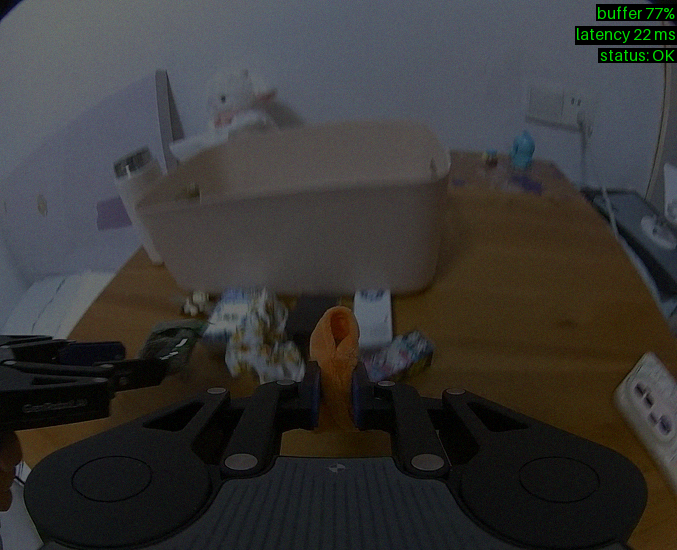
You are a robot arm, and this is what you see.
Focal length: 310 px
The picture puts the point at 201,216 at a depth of 227 millimetres.
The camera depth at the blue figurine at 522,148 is 449 millimetres.
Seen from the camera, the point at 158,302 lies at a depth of 324 millimetres.
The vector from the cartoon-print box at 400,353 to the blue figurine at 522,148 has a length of 489 millimetres.
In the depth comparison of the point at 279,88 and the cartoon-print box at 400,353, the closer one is the cartoon-print box at 400,353.
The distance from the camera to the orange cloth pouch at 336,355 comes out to 127 millimetres.
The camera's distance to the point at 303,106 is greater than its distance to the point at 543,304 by 315 millimetres.
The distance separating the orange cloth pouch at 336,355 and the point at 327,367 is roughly 6 millimetres.
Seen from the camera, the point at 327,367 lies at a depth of 125 millimetres.
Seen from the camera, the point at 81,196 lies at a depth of 722 millimetres.
